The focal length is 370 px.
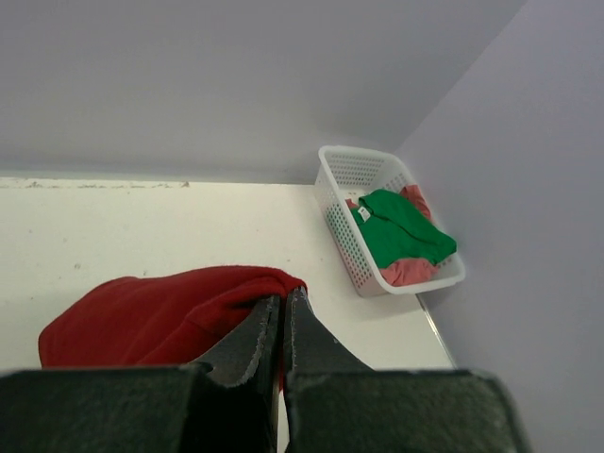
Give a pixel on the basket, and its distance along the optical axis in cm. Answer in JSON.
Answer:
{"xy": [344, 240], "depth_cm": 73.1}

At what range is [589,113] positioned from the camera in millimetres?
592

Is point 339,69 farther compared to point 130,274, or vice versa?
point 339,69

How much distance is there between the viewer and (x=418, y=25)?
2.004 feet

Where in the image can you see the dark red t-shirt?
[160,315]

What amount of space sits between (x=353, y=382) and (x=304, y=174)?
835mm

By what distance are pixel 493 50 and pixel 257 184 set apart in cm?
53.8

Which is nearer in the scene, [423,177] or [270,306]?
[270,306]

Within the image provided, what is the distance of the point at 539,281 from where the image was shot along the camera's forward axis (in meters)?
0.66

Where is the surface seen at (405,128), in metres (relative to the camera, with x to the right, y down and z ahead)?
(0.227, -0.234, 0.856)

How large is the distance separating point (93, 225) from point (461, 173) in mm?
702

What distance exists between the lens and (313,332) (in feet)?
0.31

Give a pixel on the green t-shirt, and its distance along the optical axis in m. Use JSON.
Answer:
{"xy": [402, 226], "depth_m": 0.829}

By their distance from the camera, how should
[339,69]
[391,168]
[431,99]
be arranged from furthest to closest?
1. [391,168]
2. [431,99]
3. [339,69]

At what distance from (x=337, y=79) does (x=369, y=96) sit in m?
0.10

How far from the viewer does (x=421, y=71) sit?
0.71 meters

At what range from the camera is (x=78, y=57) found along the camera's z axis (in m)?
0.46

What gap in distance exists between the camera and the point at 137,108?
21.64 inches

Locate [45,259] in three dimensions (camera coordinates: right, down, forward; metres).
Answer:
(-0.365, 0.041, 0.506)

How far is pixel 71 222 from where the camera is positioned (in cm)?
55.0
